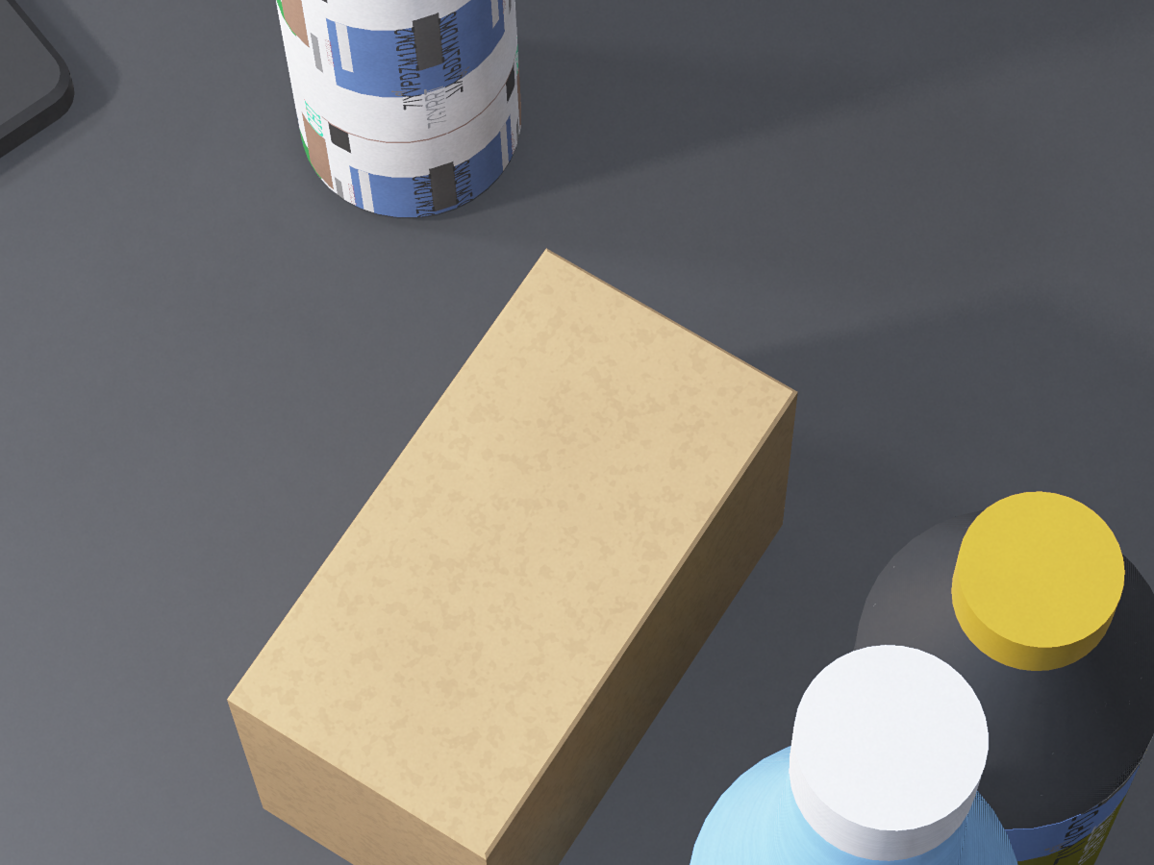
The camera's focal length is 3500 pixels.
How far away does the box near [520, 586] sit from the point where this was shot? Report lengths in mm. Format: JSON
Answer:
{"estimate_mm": 713}
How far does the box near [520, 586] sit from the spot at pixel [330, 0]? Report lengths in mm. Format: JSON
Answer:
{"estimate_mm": 131}
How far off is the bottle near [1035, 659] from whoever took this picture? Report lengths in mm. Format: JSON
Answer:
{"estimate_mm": 631}
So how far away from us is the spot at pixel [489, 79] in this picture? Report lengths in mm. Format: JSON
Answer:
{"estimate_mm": 786}
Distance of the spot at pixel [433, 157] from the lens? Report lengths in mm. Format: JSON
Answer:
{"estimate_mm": 801}
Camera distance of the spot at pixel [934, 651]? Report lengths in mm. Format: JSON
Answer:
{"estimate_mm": 653}
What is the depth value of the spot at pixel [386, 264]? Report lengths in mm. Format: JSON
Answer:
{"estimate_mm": 828}
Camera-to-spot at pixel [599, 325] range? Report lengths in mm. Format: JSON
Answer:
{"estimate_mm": 736}
